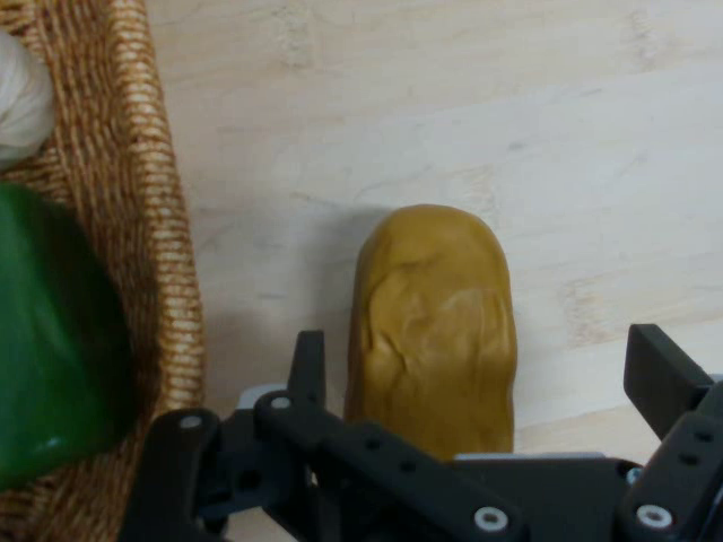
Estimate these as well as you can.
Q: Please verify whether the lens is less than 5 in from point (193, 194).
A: nope
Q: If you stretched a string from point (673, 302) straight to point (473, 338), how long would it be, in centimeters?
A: 10.3 cm
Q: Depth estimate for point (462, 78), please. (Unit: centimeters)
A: 25.9 cm
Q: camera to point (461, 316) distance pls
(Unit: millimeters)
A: 197 mm
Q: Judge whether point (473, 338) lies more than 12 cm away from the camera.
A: yep
